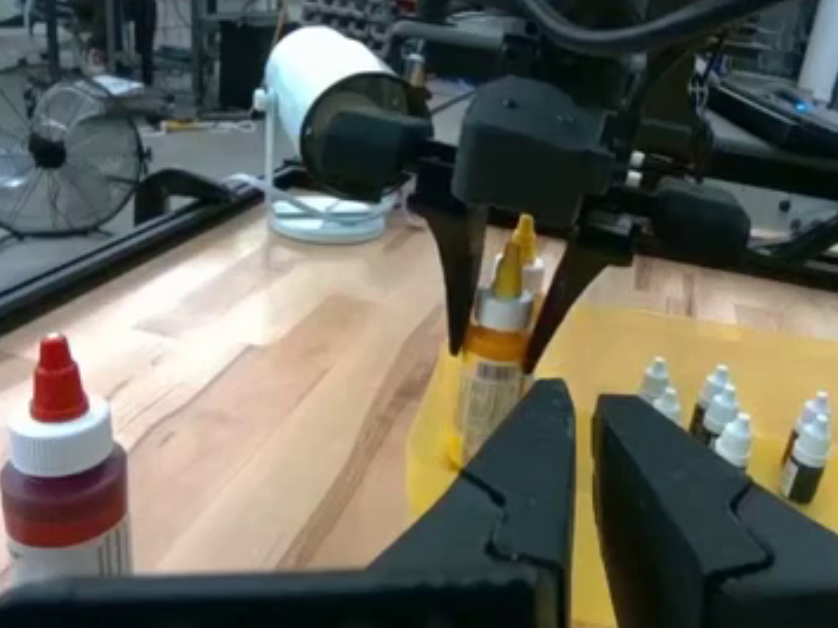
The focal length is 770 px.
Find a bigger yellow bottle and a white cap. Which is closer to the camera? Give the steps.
Bigger yellow bottle: pixel (492, 390), depth ≈ 36.3 cm
White cap: pixel (737, 430), depth ≈ 40.4 cm
Comparison: 36.3 < 40.4
Closer to the camera: bigger yellow bottle
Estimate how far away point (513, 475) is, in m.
0.074
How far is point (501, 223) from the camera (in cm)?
59.9
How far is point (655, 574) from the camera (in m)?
0.074
